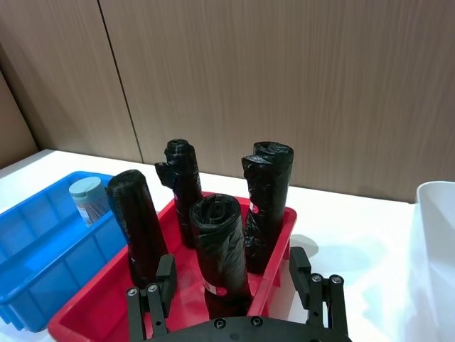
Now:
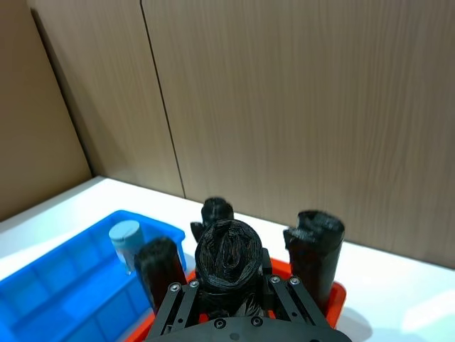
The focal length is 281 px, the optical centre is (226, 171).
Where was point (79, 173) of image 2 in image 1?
[23, 147]
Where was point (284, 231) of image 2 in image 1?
[243, 159]
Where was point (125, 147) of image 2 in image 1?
[75, 114]
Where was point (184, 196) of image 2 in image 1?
[142, 161]
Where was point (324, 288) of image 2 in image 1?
[278, 206]
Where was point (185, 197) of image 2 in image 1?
[143, 162]
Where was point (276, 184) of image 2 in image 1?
[231, 139]
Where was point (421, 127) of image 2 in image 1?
[353, 74]
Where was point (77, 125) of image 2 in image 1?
[17, 94]
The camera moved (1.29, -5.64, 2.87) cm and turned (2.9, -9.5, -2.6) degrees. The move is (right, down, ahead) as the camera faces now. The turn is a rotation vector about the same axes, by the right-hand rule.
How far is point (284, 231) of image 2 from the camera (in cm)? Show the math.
In image 1: (243, 159)
Lens distortion: small
Corrected for the turn = (243, 159) rotated by (-2.9, 9.5, 2.6) degrees = (291, 175)
Shift in y = 175 - 231 = -56 px
Pixels from centre = 175 - 171 = 4 px
Depth = (focal length × move down - pixels from centre × move ahead) / shift = (281 × (-5.64) - 4 × 2.87) / (-56) = (-1584.84 - 11.48) / (-56) = -1596.32 / (-56) = 28.5 cm
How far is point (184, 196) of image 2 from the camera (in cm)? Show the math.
In image 1: (142, 161)
Lens distortion: small
Corrected for the turn = (142, 161) rotated by (-2.9, 9.5, 2.6) degrees = (191, 173)
Shift in y = 173 - 196 = -23 px
Pixels from centre = 173 - 171 = 2 px
Depth = (focal length × move down - pixels from centre × move ahead) / shift = (281 × (-5.64) - 2 × 2.87) / (-23) = (-1584.84 - 5.74) / (-23) = -1590.58 / (-23) = 69.2 cm
